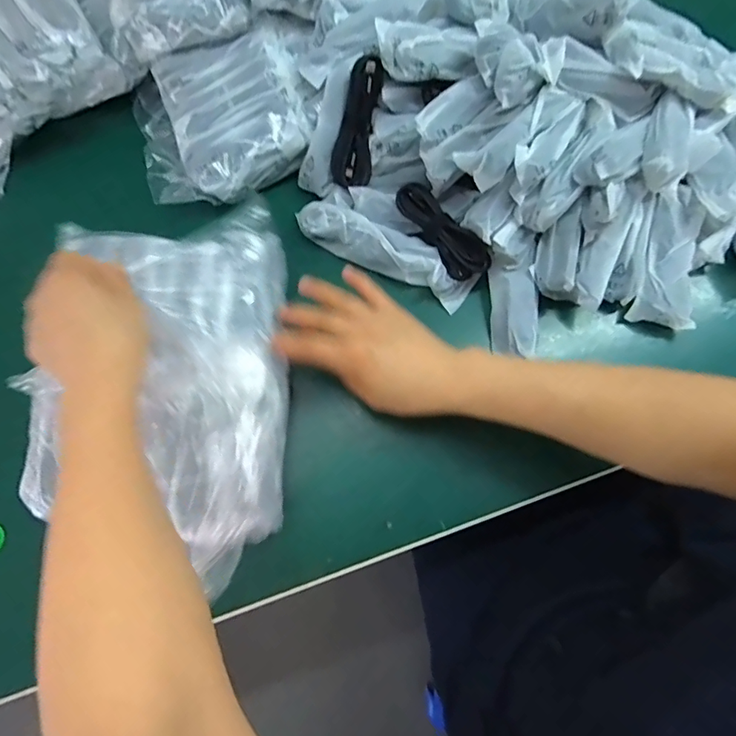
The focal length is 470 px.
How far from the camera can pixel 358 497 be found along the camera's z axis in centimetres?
40.9

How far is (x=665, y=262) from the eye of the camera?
426 mm

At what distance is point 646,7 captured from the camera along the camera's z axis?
509 mm

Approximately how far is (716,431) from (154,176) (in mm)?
516

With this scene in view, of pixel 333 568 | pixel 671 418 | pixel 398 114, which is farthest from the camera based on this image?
pixel 398 114

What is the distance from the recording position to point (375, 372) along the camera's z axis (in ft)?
1.20

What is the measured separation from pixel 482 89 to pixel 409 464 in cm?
33.4

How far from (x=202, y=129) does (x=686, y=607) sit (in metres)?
0.55

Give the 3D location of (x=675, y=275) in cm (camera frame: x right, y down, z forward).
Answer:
(28.0, -8.4, 42.7)

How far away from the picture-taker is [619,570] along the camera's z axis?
16.82 inches

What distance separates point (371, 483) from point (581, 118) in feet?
1.25

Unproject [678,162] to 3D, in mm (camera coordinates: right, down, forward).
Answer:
(261, -173, 396)

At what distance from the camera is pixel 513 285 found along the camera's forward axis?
423 millimetres

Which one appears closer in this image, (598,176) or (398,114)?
(598,176)

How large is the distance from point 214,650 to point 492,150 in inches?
16.25

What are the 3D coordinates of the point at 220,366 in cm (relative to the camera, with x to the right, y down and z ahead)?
(-11.8, -0.1, 37.7)

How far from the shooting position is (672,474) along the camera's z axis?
0.32 metres

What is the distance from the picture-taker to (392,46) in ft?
1.34

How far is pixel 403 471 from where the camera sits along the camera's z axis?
0.41m

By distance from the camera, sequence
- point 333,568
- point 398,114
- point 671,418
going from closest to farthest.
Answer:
point 671,418 → point 333,568 → point 398,114

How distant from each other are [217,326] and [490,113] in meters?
0.30

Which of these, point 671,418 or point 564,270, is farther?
point 564,270

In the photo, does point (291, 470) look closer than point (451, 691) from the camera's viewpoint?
Yes
